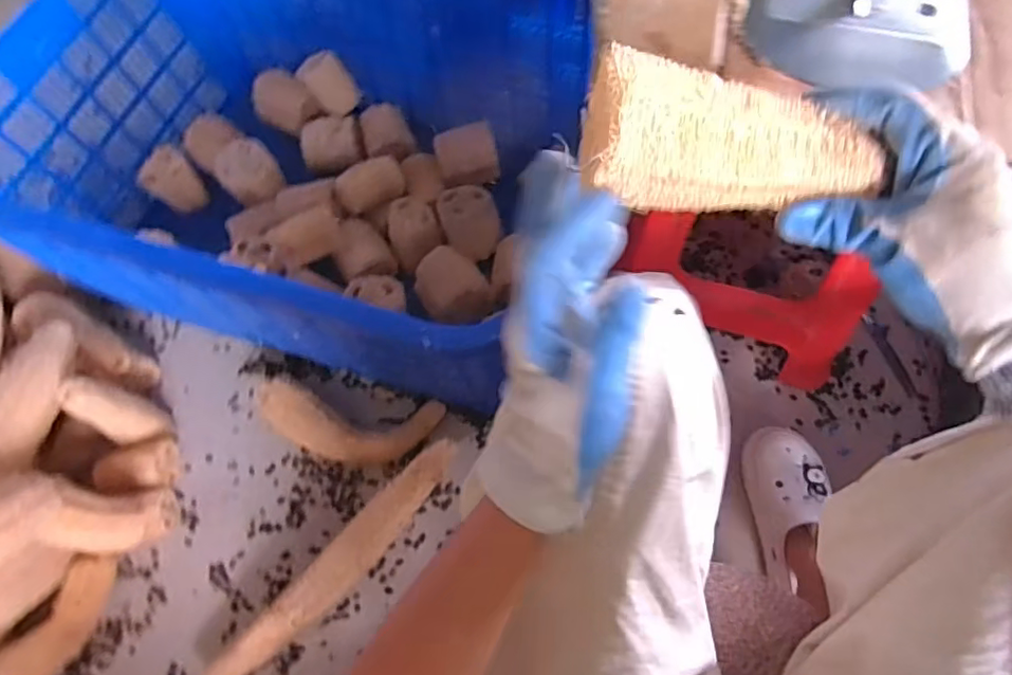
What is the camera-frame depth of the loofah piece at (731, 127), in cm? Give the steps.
Edge pixels: (587, 100), (883, 186)
Physical span across the line of sight ~ 15.2 cm
Span in pixels = sqrt((883 - 587)**2 + (186 - 100)**2) = 308 px
Focal length ~ 620 px
Distance = focal length * physical span / span in pixels = 620 * 15.2 / 308 = 30.6 cm
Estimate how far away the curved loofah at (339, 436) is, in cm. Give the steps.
Edge pixels: (255, 393), (440, 422)
Physical span across the line of sight ~ 26.6 cm
Span in pixels = sqrt((440 - 255)**2 + (422 - 393)**2) = 187 px
Distance = focal length * physical span / span in pixels = 620 * 26.6 / 187 = 88.2 cm
